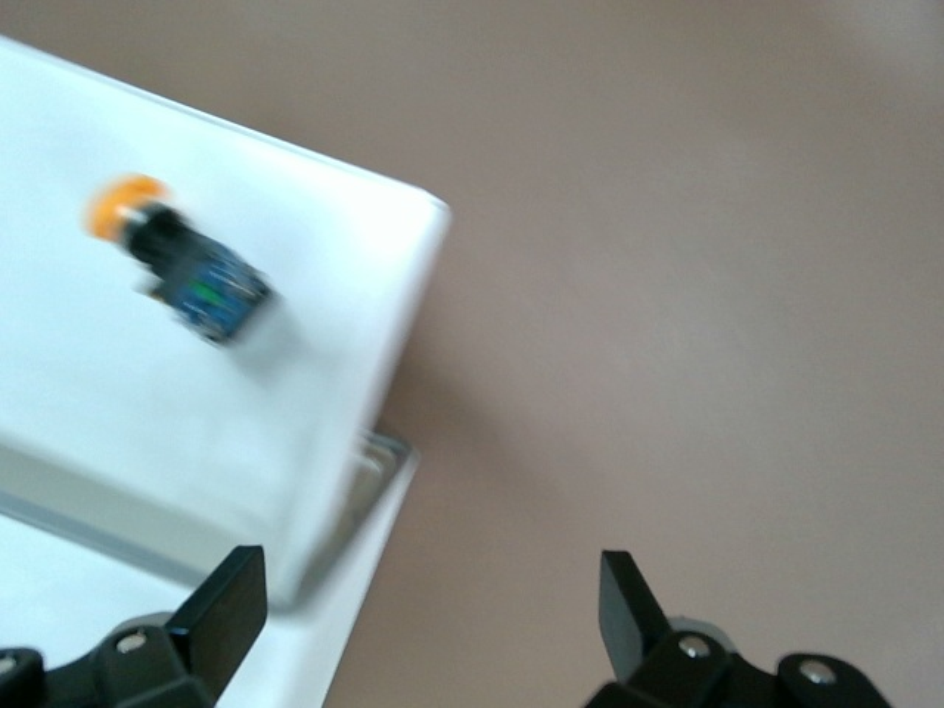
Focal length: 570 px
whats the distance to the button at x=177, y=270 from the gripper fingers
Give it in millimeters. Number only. 177
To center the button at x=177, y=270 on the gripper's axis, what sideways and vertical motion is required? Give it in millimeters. left by 119 and up by 87
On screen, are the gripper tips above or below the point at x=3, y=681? above
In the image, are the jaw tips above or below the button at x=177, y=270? below
